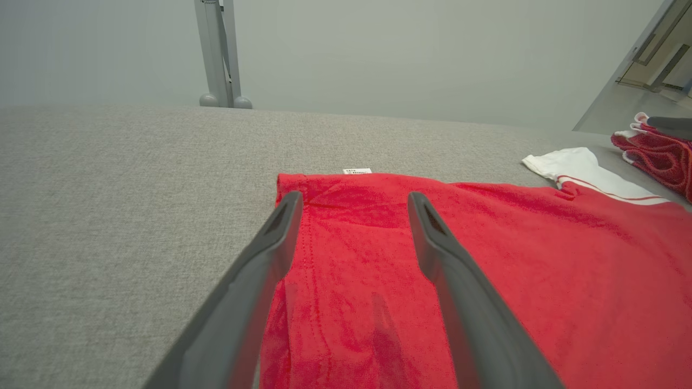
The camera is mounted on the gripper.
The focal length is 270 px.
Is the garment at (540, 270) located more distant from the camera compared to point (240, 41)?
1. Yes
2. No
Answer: 2
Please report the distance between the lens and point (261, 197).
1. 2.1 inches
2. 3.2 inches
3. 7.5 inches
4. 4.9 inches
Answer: 3
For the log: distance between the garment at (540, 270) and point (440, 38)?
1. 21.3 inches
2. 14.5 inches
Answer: 1
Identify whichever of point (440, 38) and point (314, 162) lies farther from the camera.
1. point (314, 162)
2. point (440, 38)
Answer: 2
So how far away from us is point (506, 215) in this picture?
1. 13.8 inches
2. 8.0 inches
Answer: 2
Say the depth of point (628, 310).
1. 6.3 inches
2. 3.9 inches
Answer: 1
